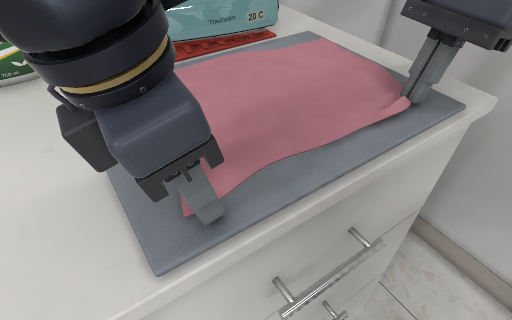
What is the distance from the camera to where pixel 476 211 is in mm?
1001

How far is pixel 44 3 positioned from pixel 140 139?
6.1 cm

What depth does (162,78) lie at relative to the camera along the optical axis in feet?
0.529

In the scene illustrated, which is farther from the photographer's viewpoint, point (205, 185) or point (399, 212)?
point (399, 212)

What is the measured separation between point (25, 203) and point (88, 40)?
228 mm

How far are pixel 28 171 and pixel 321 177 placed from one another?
0.958ft

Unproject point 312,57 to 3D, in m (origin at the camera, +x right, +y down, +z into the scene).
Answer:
(0.090, -0.164, 0.501)

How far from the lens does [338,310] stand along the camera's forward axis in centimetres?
71.0

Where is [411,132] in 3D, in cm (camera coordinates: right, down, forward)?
(17.8, -3.1, 35.9)

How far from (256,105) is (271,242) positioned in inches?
6.80

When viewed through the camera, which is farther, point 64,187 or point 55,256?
point 64,187

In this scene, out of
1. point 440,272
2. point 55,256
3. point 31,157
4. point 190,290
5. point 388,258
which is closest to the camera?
point 55,256

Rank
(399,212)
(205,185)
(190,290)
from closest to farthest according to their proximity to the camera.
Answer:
(205,185)
(190,290)
(399,212)

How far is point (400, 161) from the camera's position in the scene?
0.353m

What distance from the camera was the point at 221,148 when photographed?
1.089 feet

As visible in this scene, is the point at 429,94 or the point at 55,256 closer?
the point at 55,256

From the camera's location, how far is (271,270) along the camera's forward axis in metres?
0.352

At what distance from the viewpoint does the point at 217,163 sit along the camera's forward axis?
7.13 inches

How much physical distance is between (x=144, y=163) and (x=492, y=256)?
122.6cm

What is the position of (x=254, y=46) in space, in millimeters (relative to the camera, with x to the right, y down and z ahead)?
(-3, -192, 531)

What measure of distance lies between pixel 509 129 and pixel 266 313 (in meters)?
0.831

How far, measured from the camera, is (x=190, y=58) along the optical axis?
0.511 m

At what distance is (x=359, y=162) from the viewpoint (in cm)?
32.1
